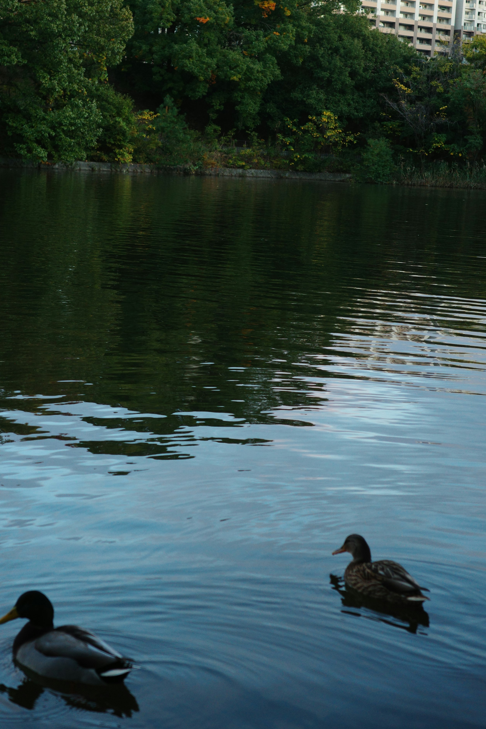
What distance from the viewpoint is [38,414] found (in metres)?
7.57

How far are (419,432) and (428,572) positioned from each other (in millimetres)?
2861

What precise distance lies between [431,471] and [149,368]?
345 cm

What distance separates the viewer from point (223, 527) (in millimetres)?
5418

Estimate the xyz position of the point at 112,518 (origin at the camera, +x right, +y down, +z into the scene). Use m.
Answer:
(-0.77, 0.91, 5.44)

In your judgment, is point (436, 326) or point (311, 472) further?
point (436, 326)

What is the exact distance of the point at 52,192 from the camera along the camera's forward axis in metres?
30.9

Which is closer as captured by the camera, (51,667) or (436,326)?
(51,667)

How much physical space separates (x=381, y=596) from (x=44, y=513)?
211 cm

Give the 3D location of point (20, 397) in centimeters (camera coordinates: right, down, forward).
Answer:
(-194, 29, 795)

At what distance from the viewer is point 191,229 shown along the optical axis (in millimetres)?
22911

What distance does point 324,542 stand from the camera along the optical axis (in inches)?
210

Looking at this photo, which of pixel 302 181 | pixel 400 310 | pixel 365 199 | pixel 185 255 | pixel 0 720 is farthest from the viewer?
pixel 302 181

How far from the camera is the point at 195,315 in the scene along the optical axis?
1197cm

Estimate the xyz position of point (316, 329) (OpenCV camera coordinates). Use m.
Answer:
(0.93, -0.45, 11.74)

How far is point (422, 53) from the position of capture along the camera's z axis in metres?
66.7

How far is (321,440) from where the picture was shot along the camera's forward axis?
733 centimetres

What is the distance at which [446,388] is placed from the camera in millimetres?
9300

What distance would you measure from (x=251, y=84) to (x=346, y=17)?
11.3 meters

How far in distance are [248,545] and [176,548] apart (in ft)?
1.36

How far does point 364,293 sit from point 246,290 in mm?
2057

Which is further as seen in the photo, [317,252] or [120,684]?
[317,252]

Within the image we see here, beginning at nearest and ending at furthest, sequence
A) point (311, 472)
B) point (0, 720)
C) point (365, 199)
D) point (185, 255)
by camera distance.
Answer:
1. point (0, 720)
2. point (311, 472)
3. point (185, 255)
4. point (365, 199)
